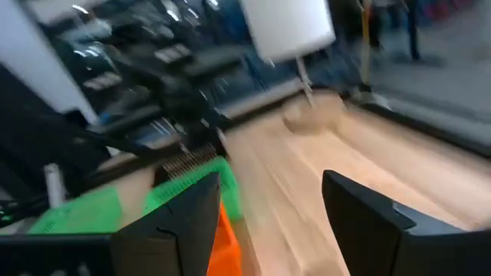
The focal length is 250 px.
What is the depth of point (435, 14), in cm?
339.3
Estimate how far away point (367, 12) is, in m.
2.401
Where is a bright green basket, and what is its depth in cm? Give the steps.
Location: (72, 215)
Opposite edges: (46, 212), (121, 209)
Apparent size = √((121 − 46)² + (212 − 209)²) = 75 px
Physical size ≈ 15.8 cm
Distance from the camera = focal length × physical size ÷ apparent size = 250 × 15.8 ÷ 75 = 52.7 cm
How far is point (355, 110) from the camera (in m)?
0.559
